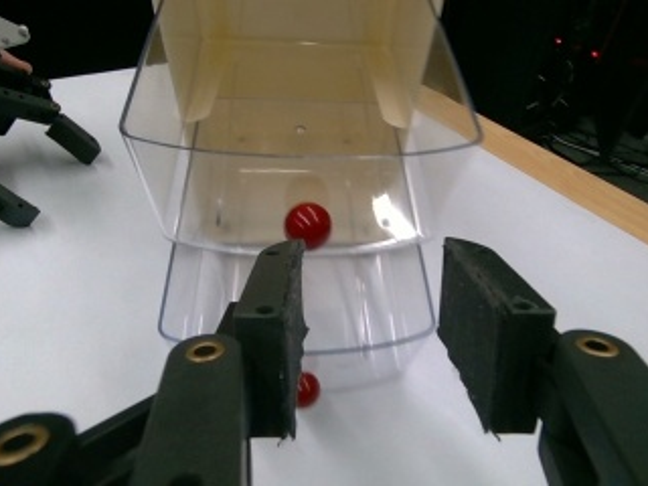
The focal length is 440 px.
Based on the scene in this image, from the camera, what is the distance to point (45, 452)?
0.053m

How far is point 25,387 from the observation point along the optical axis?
22.8 cm

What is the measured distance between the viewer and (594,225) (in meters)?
0.355

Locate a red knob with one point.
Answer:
(308, 223)

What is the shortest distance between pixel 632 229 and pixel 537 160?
0.121 meters

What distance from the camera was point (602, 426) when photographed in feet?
0.171

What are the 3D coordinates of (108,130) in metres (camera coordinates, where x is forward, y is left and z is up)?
(0.424, 0.206, 0.107)

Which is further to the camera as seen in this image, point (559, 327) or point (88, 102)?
point (88, 102)

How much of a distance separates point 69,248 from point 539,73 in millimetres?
1807

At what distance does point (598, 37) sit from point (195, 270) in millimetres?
2063

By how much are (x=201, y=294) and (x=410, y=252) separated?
0.482 ft

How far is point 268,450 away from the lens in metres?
0.211

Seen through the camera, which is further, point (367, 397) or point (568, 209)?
point (568, 209)

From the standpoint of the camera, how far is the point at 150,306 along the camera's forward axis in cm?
27.1

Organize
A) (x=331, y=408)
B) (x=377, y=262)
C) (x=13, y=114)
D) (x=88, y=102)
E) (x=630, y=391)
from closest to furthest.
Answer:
(x=630, y=391) → (x=331, y=408) → (x=377, y=262) → (x=13, y=114) → (x=88, y=102)

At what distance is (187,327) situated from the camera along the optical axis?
26.1 centimetres

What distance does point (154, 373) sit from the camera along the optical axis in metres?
0.238

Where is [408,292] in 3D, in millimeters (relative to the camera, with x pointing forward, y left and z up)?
(290, -56, -33)
